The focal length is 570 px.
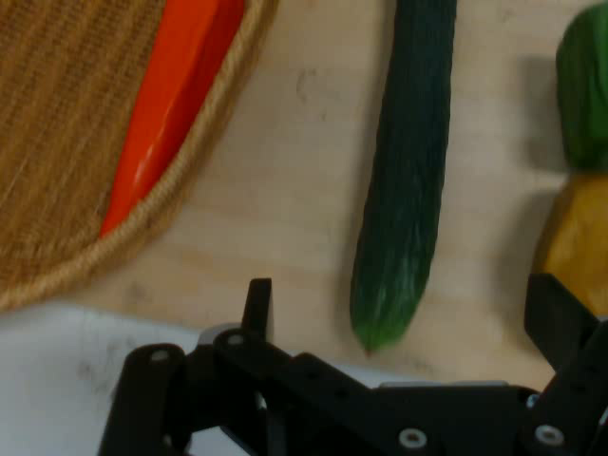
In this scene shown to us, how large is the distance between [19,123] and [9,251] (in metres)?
0.084

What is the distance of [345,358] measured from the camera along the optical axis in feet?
1.015

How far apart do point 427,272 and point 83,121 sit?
0.230 metres

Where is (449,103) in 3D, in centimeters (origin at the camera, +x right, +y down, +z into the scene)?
(8.2, -7.0, 32.5)

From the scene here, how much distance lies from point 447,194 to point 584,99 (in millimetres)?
84

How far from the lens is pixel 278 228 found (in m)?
0.334

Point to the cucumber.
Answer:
(405,199)

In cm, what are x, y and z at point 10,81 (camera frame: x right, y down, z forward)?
(-18.9, -9.4, 37.4)

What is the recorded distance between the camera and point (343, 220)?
0.331m

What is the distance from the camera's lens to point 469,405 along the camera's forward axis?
0.371ft

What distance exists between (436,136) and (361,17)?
0.373 feet

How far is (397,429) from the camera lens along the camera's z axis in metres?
0.097

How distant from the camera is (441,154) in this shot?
12.15 inches

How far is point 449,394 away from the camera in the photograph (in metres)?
0.117

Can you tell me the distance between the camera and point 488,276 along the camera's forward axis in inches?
12.36
